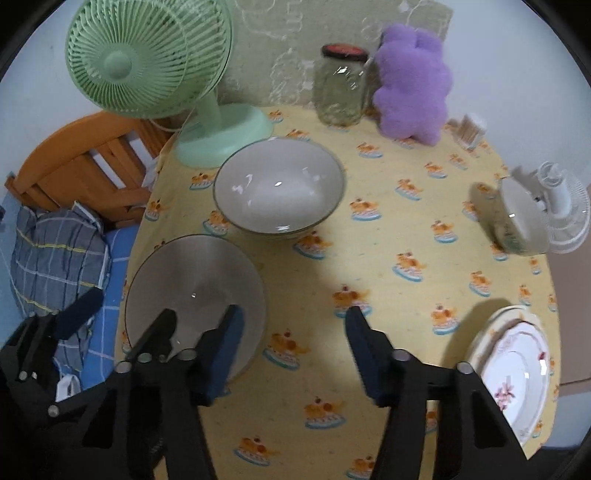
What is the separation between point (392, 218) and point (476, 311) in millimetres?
166

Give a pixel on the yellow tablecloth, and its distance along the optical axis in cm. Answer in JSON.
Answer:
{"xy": [388, 229], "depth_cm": 25.8}

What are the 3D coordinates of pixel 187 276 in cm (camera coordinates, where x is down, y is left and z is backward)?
(2.1, 9.6, -19.0)

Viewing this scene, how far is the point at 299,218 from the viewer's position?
0.24 metres

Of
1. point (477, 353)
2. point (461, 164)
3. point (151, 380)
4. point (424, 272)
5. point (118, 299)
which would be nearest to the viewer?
point (151, 380)

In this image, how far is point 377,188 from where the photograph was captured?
0.28 m

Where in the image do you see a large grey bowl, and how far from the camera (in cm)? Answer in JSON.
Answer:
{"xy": [195, 291], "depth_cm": 19.6}

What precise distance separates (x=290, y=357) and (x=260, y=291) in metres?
0.09

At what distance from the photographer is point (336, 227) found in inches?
10.26

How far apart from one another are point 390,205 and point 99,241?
2.735 feet

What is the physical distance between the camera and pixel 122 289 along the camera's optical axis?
21.08 inches

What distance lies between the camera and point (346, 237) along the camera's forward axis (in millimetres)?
255

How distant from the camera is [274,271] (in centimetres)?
24.1

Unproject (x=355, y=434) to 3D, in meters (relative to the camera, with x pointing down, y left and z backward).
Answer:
(0.179, -0.060, -0.166)

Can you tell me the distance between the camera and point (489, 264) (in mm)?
233

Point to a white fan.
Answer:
(562, 206)

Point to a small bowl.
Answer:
(516, 218)

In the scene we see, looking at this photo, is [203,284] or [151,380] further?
[203,284]

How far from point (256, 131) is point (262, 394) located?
355 millimetres

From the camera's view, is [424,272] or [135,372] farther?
[424,272]

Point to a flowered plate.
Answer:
(513, 369)

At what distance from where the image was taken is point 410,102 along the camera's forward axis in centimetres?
26.4
